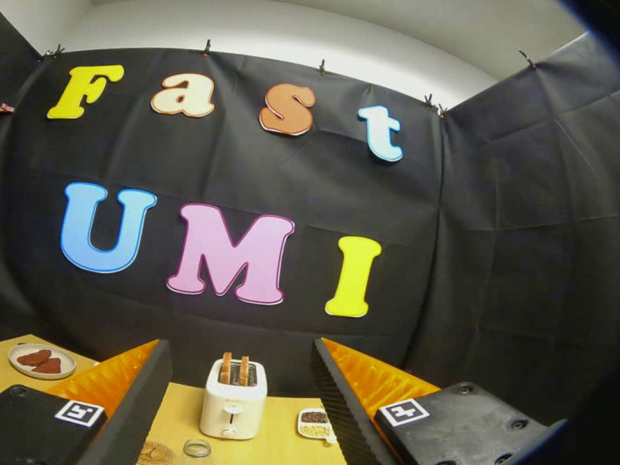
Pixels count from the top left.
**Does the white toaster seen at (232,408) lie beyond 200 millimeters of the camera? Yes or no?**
Yes

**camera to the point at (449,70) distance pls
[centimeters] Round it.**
153

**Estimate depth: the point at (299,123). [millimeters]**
983

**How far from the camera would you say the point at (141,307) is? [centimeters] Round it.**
72

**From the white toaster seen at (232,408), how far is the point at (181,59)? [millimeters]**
1355

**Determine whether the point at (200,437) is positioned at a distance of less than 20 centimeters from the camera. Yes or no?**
No

